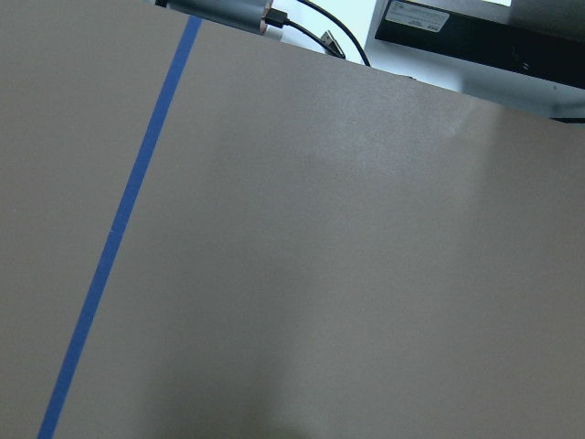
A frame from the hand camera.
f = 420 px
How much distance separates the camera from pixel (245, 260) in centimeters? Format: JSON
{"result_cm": 29.3}

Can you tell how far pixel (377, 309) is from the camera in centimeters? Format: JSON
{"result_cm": 28.9}

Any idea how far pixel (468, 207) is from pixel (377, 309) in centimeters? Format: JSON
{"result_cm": 9.6}

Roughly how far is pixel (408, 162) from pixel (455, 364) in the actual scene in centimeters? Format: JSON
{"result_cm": 14.2}

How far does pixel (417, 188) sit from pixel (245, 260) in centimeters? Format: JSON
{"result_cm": 13.0}

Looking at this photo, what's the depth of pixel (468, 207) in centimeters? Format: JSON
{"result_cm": 29.4}

